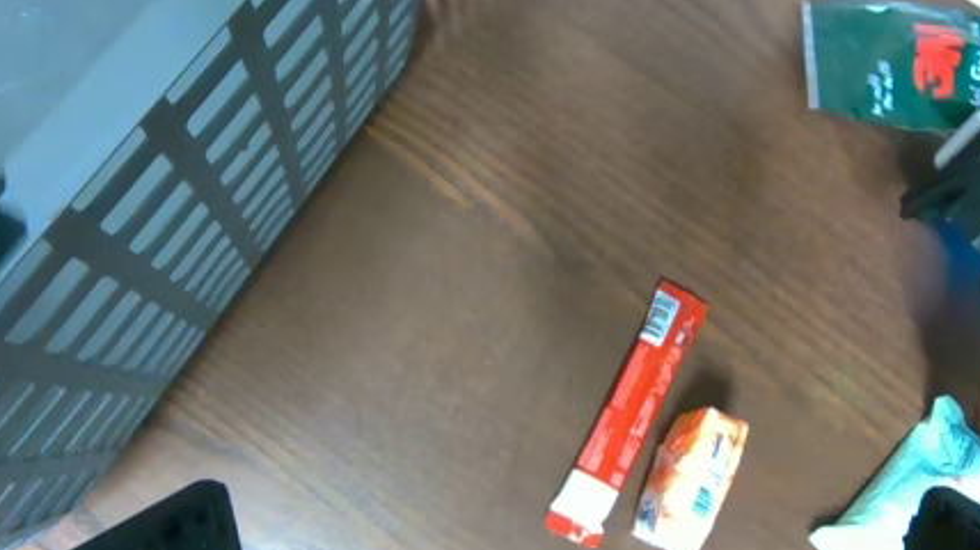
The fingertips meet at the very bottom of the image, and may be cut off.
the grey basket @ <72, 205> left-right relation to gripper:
Left
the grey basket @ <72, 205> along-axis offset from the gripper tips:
104 millimetres
